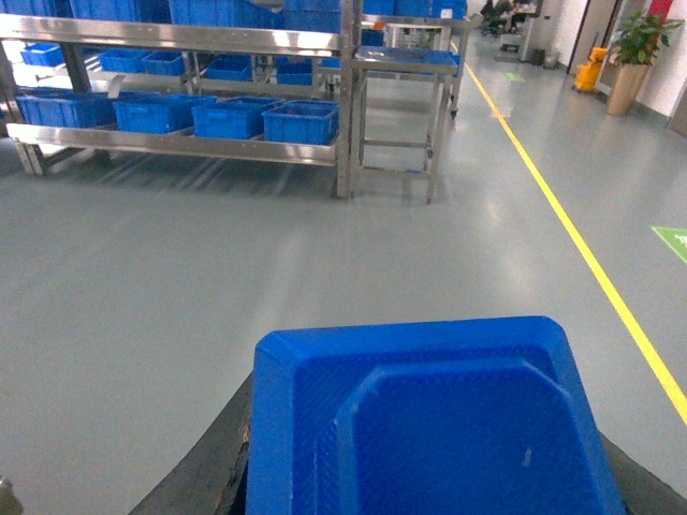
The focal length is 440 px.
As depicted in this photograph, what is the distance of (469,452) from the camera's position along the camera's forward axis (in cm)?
6.1

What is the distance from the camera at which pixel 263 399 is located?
2.61 inches

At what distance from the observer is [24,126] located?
7.881ft

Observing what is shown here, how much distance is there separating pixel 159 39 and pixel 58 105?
0.755 meters

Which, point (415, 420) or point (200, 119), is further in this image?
point (200, 119)

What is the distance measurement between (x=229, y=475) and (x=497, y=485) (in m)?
0.038

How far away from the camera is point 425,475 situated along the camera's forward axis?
6.0 cm

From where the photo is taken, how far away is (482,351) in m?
0.066

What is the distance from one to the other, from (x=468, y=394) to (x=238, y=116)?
2.468 m

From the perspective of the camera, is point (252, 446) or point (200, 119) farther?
point (200, 119)

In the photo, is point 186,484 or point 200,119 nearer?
point 186,484

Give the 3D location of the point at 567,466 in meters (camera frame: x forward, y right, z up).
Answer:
(0.060, 0.029, -0.027)

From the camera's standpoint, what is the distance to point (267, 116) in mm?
2264

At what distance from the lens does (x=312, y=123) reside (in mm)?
2256

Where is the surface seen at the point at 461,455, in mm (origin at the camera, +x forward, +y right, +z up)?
(61, 15, -26)

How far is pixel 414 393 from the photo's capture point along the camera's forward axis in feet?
0.200

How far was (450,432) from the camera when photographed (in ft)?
0.199

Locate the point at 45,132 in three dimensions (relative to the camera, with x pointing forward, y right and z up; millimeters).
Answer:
(2410, -1726, 762)

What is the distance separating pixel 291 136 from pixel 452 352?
2.373 m

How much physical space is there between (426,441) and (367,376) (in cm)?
1.2
